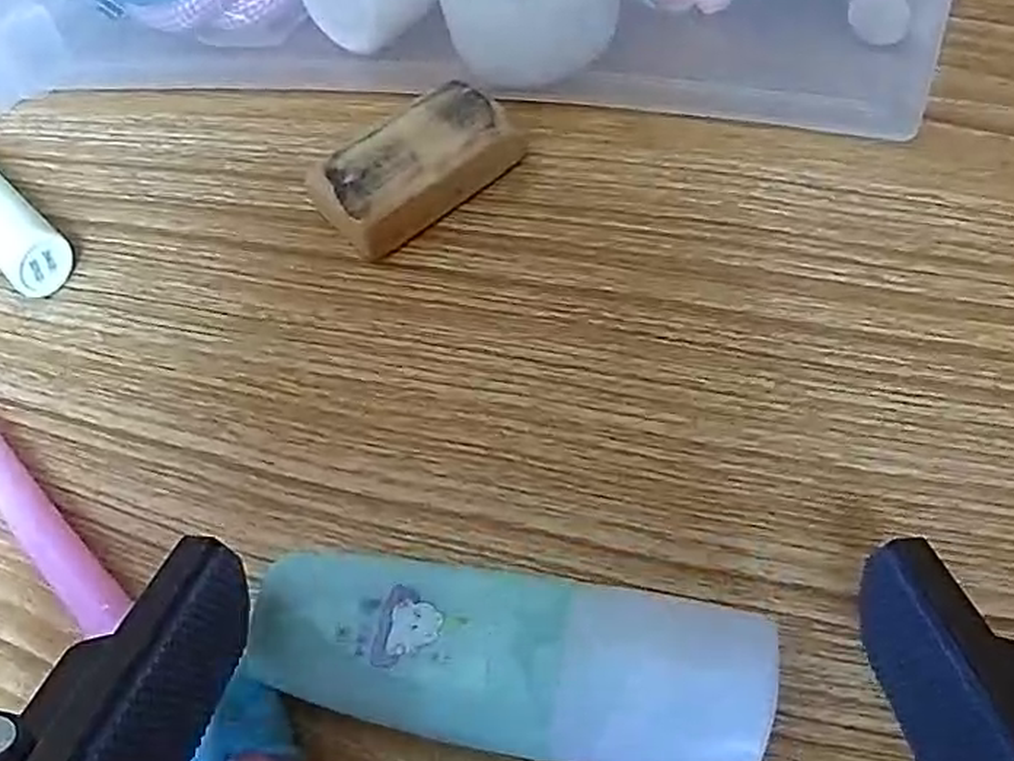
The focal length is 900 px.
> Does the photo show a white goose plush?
no
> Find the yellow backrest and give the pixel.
I don't see any yellow backrest in this image.
> At which pixel can you see the wooden block, and how far away, in centimeters?
<417, 169>, 16.9 centimeters
